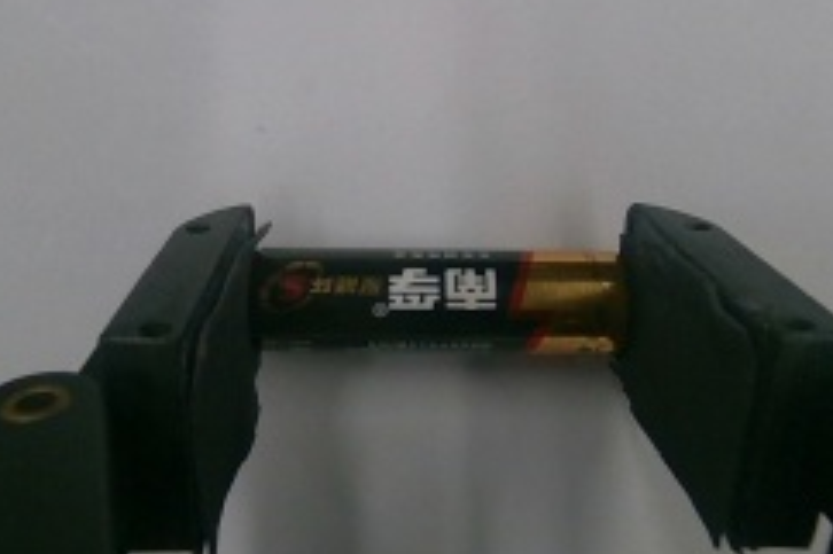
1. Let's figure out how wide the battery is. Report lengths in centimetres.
1.1
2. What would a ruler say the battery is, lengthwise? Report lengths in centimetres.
4.2
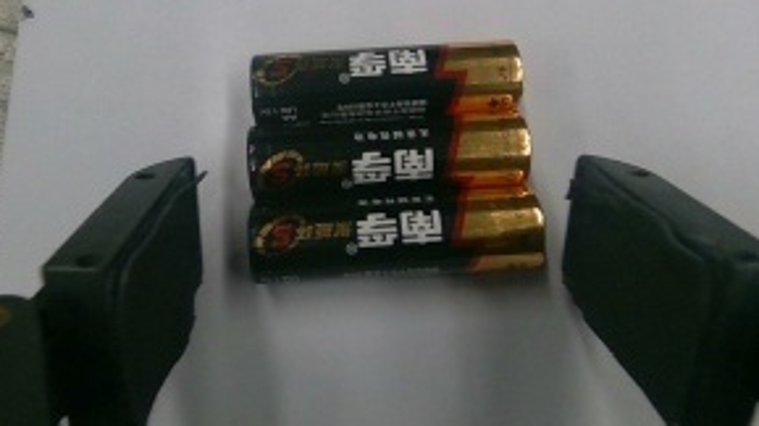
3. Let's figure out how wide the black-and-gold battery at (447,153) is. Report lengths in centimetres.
1.1
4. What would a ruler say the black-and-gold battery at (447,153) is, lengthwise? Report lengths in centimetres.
4.8
